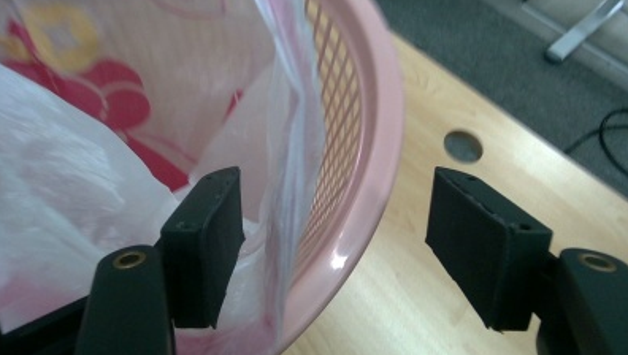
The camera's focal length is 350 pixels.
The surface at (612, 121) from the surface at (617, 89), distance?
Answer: 0.16 m.
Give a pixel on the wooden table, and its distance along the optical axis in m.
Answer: (463, 146), 0.44 m
